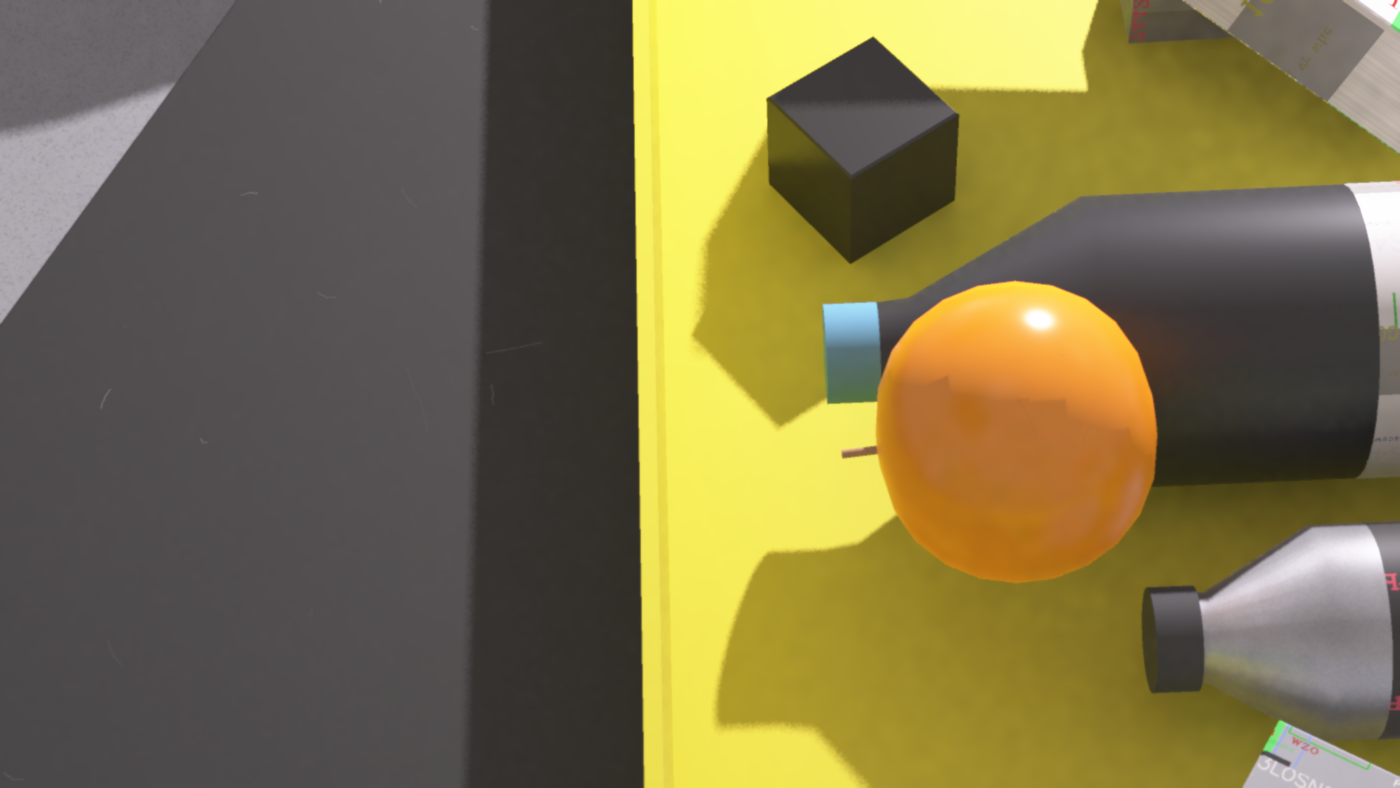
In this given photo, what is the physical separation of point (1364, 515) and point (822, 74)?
22.2 centimetres

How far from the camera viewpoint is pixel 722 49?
38.25 inches

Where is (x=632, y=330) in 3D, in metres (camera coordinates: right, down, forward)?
(-0.022, -0.021, 0.904)

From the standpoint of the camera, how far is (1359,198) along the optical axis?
0.811 metres

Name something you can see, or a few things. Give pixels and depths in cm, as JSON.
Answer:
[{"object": "cube", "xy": [862, 148], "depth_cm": 88.4}]

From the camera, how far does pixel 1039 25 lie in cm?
97.2

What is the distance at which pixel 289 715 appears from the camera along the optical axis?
0.824 m

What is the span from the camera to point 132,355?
0.906 m

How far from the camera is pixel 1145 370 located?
0.791 metres

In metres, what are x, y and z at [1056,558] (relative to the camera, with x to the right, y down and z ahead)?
(0.095, 0.044, 0.742)

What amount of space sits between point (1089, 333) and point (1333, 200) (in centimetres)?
11.7

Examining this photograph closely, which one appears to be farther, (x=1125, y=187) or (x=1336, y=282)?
(x=1125, y=187)

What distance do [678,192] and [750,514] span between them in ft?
0.434

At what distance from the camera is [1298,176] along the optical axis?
927 mm

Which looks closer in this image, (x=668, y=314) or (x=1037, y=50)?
(x=668, y=314)

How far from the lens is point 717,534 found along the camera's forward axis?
0.852m

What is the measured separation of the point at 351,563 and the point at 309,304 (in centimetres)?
10.4

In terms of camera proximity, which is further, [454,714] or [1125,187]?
[1125,187]
